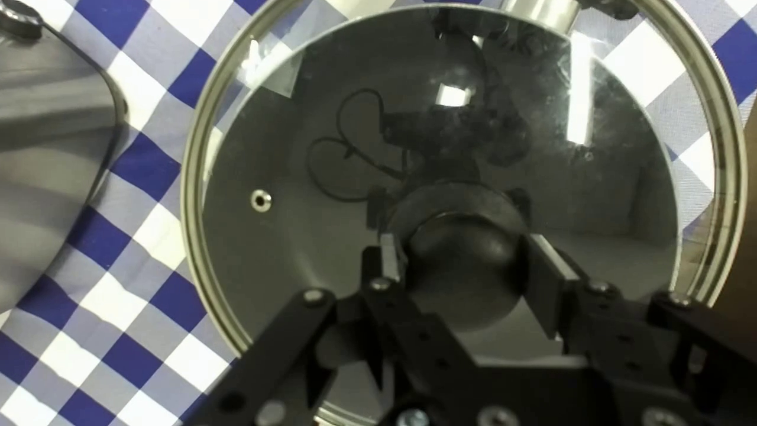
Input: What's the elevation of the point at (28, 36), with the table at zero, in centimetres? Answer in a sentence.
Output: The point at (28, 36) is 4.3 centimeters above the table.
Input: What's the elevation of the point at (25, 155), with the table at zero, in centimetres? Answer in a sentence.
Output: Measured up from the table, the point at (25, 155) is at 8.3 centimeters.
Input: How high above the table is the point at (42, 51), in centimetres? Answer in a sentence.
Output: Measured up from the table, the point at (42, 51) is at 4.2 centimeters.
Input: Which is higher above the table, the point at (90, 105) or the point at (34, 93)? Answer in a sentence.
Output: Of the point at (90, 105) and the point at (34, 93), the point at (34, 93) is higher.
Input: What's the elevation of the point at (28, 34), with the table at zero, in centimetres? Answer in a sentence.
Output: Measured up from the table, the point at (28, 34) is at 4.3 centimeters.
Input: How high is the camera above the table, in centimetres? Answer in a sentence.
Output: The camera is 31.8 centimeters above the table.
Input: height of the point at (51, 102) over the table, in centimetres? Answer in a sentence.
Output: Relative to the table, the height of the point at (51, 102) is 6.3 centimeters.
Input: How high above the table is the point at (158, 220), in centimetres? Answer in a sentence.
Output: Measured up from the table, the point at (158, 220) is at 0.0 centimeters.
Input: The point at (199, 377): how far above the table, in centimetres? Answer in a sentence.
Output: Relative to the table, the height of the point at (199, 377) is 0.0 centimeters.
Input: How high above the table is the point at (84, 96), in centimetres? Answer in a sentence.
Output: Measured up from the table, the point at (84, 96) is at 3.9 centimeters.
